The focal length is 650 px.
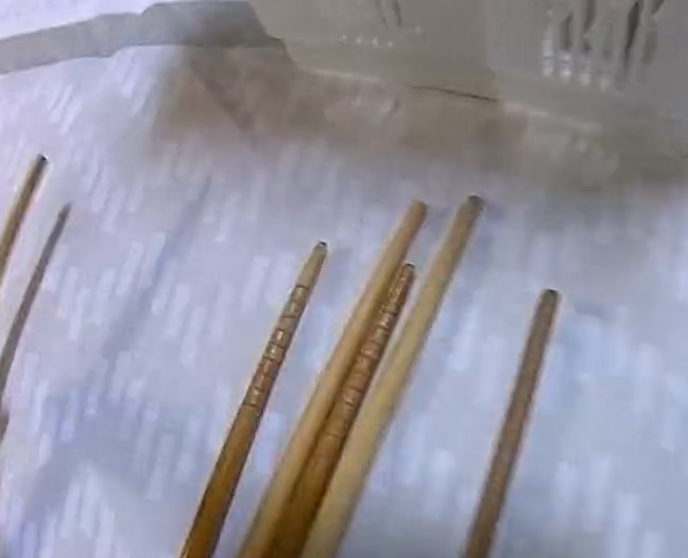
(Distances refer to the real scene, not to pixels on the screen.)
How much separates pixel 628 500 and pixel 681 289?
5.2 cm

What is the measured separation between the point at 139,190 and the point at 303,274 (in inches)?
2.62

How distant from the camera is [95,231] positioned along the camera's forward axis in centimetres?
19.2

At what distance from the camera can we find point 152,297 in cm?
17.6

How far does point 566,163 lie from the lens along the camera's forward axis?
0.16 meters

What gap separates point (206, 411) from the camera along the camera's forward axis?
0.16 meters

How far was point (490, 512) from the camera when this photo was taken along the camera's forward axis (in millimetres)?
130

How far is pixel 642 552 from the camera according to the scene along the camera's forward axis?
0.12 metres

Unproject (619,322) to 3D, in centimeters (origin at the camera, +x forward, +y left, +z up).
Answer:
(13.8, -6.2, -0.8)

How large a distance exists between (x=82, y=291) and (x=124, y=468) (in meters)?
0.06

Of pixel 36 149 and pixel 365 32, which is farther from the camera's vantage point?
pixel 36 149

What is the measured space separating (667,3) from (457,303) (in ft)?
0.27

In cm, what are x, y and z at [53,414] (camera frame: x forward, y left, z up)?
(17.2, 8.5, -3.4)

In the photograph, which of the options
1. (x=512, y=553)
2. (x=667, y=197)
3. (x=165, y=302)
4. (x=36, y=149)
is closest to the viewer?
(x=512, y=553)

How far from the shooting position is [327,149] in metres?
0.18

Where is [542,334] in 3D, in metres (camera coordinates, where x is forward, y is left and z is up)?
(0.142, -0.045, -0.012)

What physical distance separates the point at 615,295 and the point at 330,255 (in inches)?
2.76

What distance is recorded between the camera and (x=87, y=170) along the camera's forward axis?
0.20 meters

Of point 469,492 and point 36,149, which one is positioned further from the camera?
point 36,149

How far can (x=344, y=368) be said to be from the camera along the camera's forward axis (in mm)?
150

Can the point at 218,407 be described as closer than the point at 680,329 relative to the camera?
No

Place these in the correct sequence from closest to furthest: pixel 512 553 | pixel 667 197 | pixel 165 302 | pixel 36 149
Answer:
pixel 512 553 → pixel 667 197 → pixel 165 302 → pixel 36 149

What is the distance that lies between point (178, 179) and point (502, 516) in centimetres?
13.1
